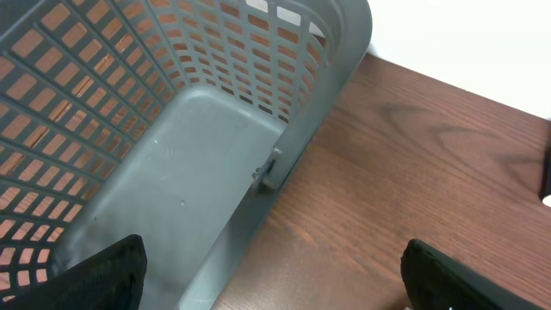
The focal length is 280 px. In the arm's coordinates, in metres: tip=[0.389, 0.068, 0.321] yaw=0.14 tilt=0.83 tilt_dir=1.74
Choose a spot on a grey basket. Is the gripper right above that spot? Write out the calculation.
Grey basket: pixel (195, 83)
Spot straight below the gripper: (282, 261)
Offset right in the image ~ -0.142 m
Offset up in the image ~ 0.270 m
Image right, in the arm's axes = (cos(yaw), sin(yaw)) = (cos(0.14), sin(0.14)) = (0.990, 0.140)
Image up, in the arm's axes = (-sin(yaw), cos(yaw)) = (-0.140, 0.990)
Move = offset right * image right + offset up * image up = -0.142 * (0.990, 0.140) + 0.270 * (-0.140, 0.990) = (-0.178, 0.247) m
New position = tip + move = (0.389, 0.068) + (-0.178, 0.247) = (0.211, 0.315) m
Distance to move = sqrt((-0.178)**2 + 0.247**2) = 0.304 m
Lined up (within 0.02 m)? 0.304 >= 0.02, so no
